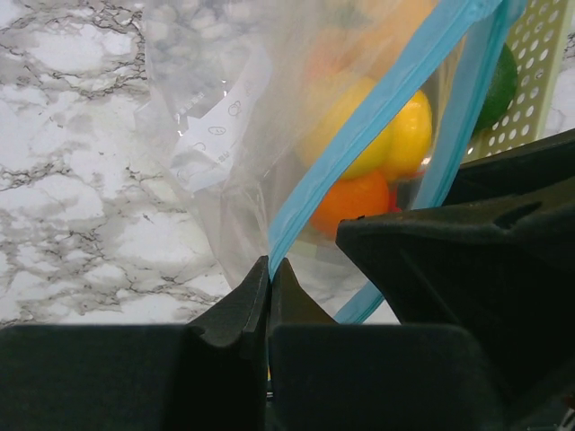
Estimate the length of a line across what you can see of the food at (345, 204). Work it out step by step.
Real span ≈ 7.2 cm
Edges: (310, 222), (387, 183)
Span in the image = √((387 - 310)² + (222 - 183)²) = 86 px
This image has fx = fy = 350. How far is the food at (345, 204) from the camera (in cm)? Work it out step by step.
Depth = focal length · real span / span in the image = 350 · 7.2 / 86 = 29.3 cm
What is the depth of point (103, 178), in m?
0.37
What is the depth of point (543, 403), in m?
0.07
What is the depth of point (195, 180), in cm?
35.7
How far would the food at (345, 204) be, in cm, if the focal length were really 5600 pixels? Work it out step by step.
Depth = focal length · real span / span in the image = 5600 · 7.2 / 86 = 468.8 cm
